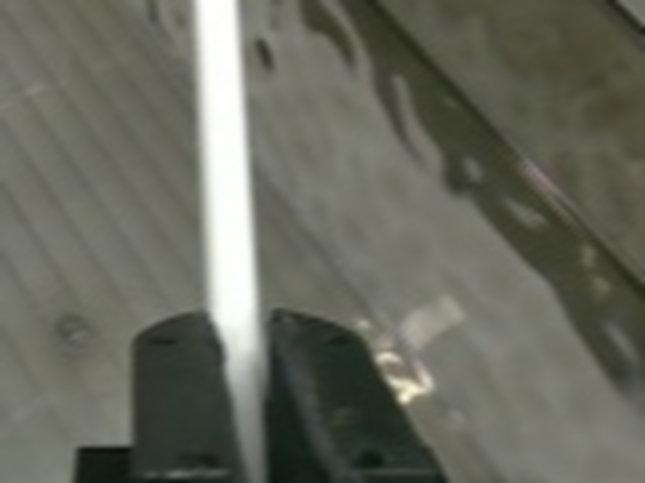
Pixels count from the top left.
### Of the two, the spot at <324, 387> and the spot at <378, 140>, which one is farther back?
The spot at <378, 140>, it's more distant.

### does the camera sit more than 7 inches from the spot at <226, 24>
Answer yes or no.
No.

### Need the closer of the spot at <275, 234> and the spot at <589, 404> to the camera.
The spot at <589, 404>, by the look of it.

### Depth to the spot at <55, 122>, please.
It's roughly 10.7 inches from the lens.

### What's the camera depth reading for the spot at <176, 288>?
Approximately 9.9 inches.

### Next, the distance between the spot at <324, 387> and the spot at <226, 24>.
Approximately 1.7 inches.

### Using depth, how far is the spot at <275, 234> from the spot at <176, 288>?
The distance is about 1.3 inches.

